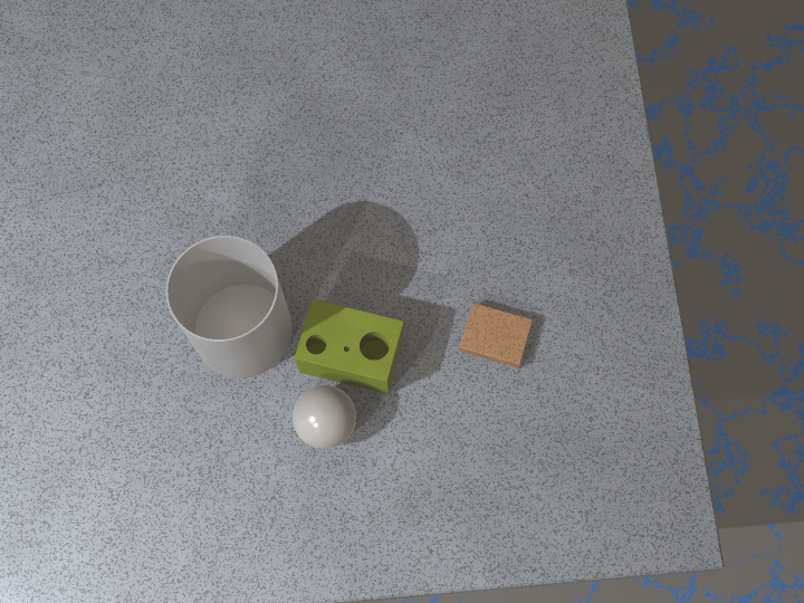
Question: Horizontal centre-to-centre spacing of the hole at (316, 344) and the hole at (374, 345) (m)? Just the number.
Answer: 0.052

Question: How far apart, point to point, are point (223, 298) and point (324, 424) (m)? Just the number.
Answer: 0.176

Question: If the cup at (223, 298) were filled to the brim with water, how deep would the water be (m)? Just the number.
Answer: 0.119

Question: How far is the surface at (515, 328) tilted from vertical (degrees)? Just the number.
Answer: 90

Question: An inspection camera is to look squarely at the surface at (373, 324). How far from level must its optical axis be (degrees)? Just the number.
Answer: 90

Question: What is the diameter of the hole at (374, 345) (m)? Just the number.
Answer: 0.027

